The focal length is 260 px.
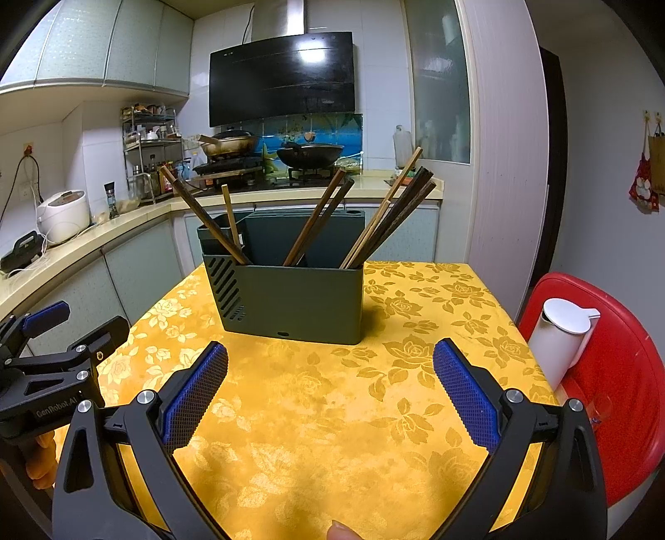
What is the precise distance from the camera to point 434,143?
3.253 feet

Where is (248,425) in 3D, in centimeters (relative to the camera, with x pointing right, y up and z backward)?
(-8.5, -15.9, -22.1)

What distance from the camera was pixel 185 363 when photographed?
0.297m

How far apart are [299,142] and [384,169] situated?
20.95 inches

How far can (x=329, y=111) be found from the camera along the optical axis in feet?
3.851

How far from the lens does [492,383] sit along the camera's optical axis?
67mm

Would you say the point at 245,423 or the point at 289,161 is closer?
the point at 245,423

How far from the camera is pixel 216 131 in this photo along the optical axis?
4.399 feet

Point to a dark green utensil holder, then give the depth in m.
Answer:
[291,301], 0.317 m

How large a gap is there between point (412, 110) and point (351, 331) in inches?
56.95

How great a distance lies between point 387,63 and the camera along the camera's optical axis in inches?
43.82

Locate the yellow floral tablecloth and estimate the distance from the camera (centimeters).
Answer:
(333, 415), 23.6 centimeters

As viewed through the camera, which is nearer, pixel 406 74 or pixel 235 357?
pixel 235 357

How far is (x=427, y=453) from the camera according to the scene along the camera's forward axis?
184 mm

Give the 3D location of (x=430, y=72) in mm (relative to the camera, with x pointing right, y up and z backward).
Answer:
(459, 918, -837)

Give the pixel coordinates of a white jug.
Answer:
(561, 336)

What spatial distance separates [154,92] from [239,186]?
85.2cm

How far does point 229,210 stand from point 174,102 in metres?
1.659

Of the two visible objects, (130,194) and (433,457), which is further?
(130,194)

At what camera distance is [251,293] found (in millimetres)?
324

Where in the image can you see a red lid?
(624, 374)
